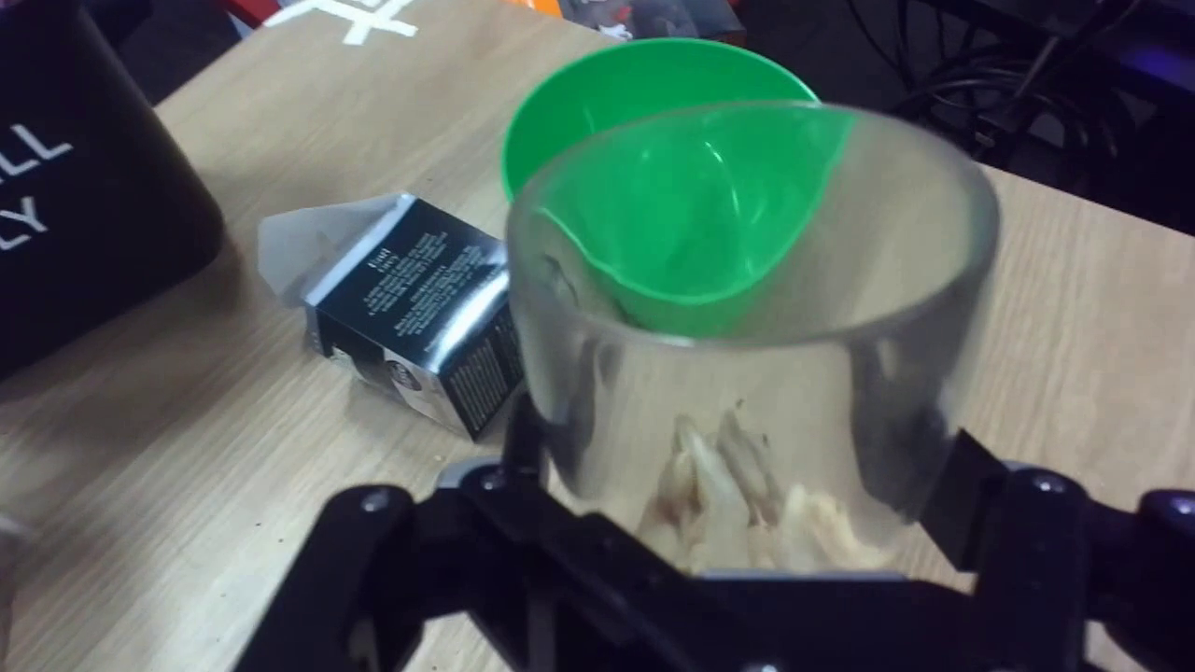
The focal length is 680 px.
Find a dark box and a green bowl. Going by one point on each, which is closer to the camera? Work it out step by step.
Dark box: pixel (408, 314), depth ≈ 28.9 cm
Green bowl: pixel (645, 77), depth ≈ 36.5 cm
Compare the depths: 28.9 < 36.5
Closer to the camera: dark box
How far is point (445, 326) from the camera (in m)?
0.284
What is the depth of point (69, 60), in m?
0.264
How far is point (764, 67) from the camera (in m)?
0.340
